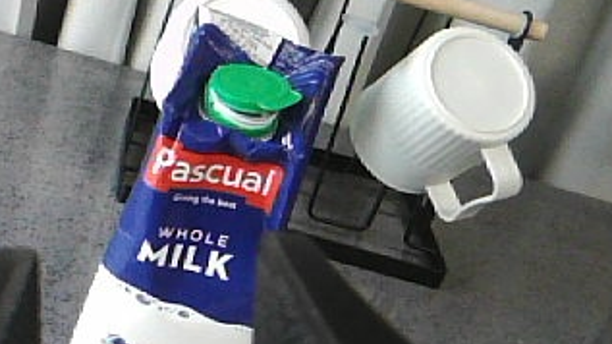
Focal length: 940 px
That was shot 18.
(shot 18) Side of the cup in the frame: right.
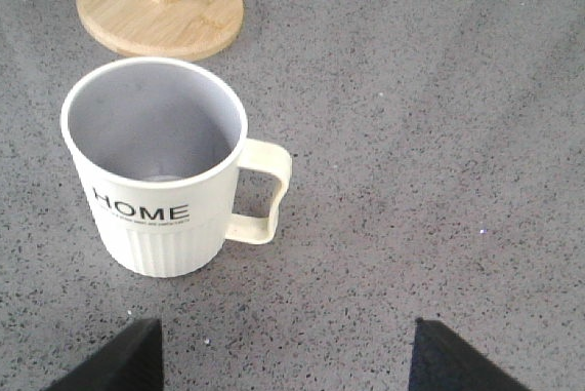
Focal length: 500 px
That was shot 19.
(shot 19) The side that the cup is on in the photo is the left.
